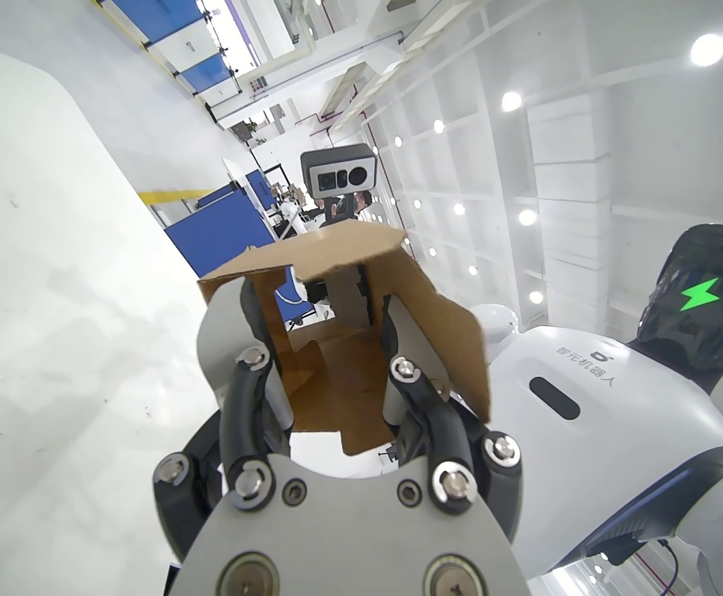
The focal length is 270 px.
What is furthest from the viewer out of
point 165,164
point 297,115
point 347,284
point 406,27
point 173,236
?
point 297,115

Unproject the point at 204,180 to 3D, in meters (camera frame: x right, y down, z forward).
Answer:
(-1.870, -1.579, 3.334)

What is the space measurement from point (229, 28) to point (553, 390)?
6.878 meters

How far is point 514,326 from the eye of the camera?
1.772 feet

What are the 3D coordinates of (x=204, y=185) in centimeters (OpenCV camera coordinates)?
(-181.4, -147.0, 323.8)

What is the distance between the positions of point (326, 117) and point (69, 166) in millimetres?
7554

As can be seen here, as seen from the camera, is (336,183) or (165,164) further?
(165,164)

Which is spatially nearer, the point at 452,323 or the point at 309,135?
the point at 452,323

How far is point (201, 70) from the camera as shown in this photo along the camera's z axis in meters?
4.123

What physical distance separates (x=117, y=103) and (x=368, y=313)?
3181 millimetres

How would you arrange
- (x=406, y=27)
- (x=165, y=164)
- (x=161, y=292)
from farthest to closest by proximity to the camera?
(x=406, y=27), (x=165, y=164), (x=161, y=292)

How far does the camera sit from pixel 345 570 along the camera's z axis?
48mm

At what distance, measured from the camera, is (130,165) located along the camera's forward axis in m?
1.873

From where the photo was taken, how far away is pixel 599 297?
3.594 m

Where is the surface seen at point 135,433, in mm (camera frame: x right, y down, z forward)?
(-241, 143, 286)

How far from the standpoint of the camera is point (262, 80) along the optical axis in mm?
4804

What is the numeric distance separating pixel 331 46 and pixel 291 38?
92.2cm

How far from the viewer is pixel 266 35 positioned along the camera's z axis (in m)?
4.703

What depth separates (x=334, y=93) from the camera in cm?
619.0

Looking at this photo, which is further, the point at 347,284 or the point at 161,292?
the point at 161,292

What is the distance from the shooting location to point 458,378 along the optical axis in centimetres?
9.5

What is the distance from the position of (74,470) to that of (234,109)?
650.4 cm

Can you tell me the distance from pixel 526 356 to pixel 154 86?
4644 mm
